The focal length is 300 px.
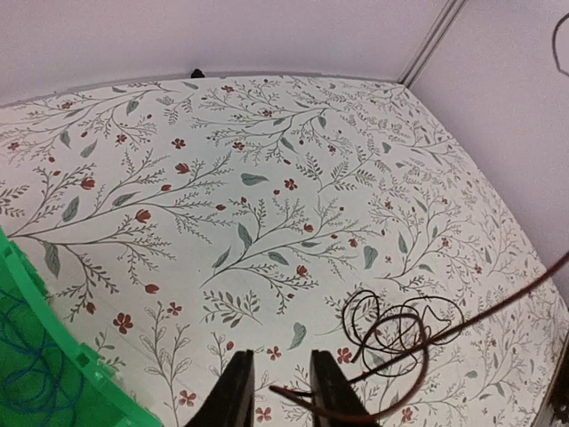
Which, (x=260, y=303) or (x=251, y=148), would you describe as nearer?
(x=260, y=303)

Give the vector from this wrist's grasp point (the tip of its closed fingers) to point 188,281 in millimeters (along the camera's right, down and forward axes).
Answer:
(-82, 12, 161)

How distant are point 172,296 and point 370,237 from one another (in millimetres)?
233

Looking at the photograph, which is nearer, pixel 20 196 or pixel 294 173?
pixel 20 196

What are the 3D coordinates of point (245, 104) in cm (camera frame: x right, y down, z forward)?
(-5.2, -15.3, 42.3)

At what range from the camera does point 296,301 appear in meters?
0.276

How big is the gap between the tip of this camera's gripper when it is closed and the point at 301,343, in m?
0.175

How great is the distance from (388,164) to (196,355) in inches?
15.17

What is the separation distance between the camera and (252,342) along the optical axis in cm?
24.1

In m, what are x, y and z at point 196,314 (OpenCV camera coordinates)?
(-0.072, 0.089, 0.239)

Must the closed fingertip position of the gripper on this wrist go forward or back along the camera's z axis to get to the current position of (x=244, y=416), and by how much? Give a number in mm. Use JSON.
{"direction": "back", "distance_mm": 23}

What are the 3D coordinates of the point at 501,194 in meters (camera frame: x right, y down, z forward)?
(0.527, -0.036, 0.594)

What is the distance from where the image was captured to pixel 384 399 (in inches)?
9.49

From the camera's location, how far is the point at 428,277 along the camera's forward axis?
0.347 meters

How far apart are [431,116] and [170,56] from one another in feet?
1.906

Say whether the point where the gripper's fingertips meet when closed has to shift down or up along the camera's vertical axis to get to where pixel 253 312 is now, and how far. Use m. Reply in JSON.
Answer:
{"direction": "down", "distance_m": 0.039}

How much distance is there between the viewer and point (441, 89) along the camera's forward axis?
66.7 centimetres

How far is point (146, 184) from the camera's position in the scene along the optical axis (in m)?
0.295

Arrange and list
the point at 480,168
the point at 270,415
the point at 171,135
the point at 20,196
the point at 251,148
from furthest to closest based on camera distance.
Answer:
the point at 480,168, the point at 251,148, the point at 171,135, the point at 20,196, the point at 270,415

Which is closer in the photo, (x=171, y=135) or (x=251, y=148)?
(x=171, y=135)

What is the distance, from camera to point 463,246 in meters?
0.407

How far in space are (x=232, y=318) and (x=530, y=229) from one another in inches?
27.19

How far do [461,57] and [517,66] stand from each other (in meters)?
0.149

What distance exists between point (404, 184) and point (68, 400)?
19.17 inches

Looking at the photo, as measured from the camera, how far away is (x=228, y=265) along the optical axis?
0.904 feet

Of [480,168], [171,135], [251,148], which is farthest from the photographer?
[480,168]

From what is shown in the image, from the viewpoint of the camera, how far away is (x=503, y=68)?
1.682 ft
